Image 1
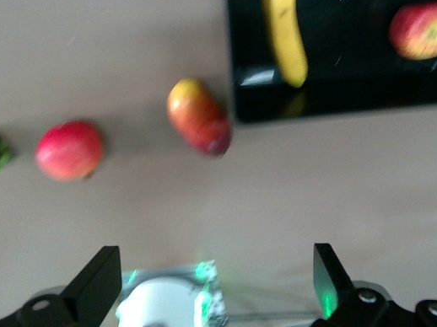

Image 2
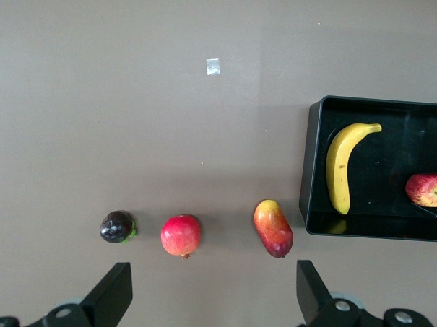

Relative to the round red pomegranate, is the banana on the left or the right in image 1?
right
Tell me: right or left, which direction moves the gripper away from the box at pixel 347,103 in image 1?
left
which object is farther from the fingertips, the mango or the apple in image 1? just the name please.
the apple
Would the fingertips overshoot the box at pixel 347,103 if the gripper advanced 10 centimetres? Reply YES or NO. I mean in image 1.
NO
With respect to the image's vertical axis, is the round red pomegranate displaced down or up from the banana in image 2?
down
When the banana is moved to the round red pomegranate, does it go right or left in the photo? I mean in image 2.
left
